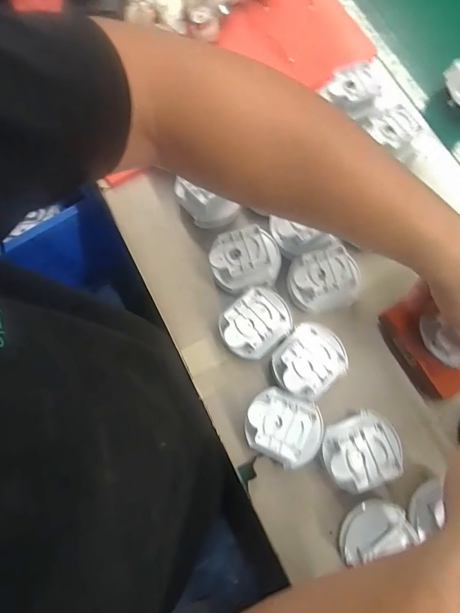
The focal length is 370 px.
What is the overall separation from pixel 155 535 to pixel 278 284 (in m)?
0.253

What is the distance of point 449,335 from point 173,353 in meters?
0.261

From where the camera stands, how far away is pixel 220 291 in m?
0.389

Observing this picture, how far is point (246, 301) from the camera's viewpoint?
1.138ft

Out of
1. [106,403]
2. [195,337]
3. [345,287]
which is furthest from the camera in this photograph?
[195,337]

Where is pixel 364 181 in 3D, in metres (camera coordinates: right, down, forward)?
(0.082, -0.076, 0.226)

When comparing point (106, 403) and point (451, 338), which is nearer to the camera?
point (106, 403)

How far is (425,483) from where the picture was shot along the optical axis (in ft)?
1.115

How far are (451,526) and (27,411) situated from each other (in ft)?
0.800

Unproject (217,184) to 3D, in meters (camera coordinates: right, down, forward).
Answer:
(-0.009, -0.086, 0.261)

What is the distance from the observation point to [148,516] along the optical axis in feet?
0.894

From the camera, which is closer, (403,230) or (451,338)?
(403,230)

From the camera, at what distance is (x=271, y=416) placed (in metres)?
0.321

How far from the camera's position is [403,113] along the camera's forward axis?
1.285ft

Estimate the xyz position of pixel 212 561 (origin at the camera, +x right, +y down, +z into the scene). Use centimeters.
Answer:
(-2.2, 30.8, 44.7)

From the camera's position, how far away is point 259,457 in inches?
13.74

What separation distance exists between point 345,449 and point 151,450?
163 mm

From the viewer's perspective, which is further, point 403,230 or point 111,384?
point 111,384

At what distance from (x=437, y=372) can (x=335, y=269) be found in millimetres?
137

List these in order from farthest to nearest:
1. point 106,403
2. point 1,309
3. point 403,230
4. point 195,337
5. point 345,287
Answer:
point 195,337, point 345,287, point 106,403, point 403,230, point 1,309

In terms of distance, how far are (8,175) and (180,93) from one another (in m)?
0.100

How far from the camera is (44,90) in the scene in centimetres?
17.4

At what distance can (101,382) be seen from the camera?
0.273m
